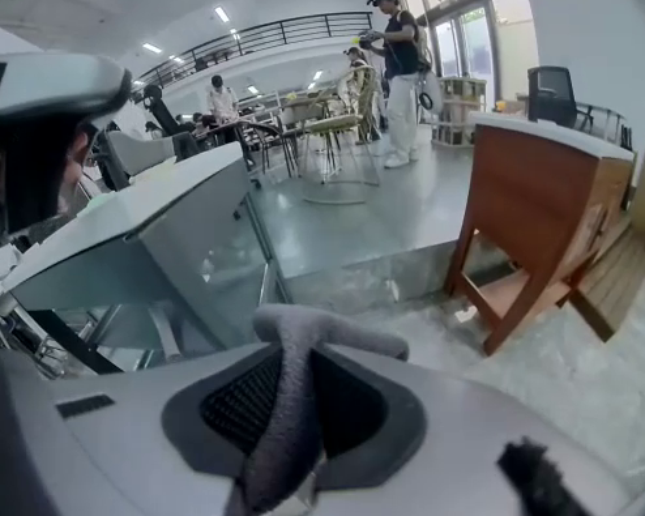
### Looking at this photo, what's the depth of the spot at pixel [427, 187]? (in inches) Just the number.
47.0

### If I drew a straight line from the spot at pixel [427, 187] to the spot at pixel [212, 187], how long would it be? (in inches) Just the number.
52.3

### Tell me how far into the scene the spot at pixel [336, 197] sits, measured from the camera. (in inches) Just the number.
49.0

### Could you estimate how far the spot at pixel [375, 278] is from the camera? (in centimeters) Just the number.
78.0

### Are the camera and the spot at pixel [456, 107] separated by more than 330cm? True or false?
False.

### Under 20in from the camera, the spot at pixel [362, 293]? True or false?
False.

